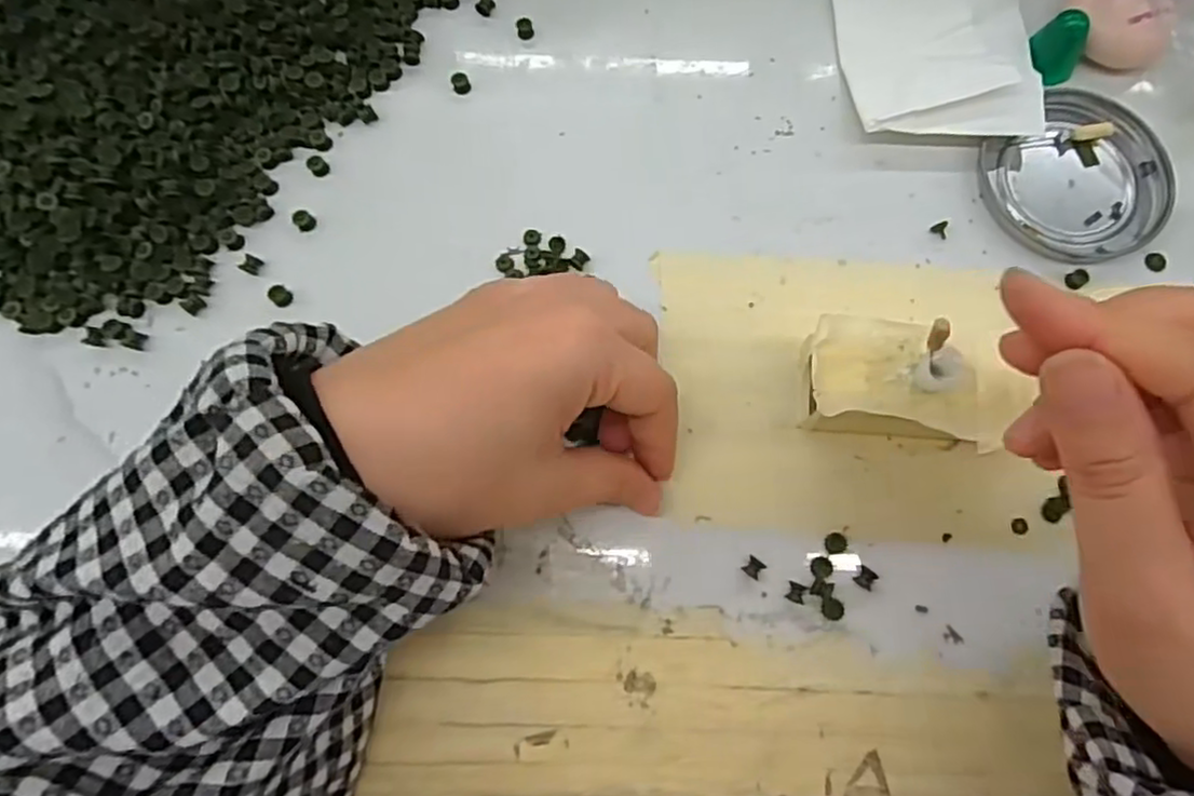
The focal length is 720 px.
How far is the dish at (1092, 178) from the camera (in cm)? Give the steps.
Endpoints: (977, 174), (1175, 174)
Actual size ≈ 8.5 cm
Size in pixels = 1175 - 977 = 198 px
Depth = focal length * actual size / size in pixels = 720 * 8.5 / 198 = 30.9 cm
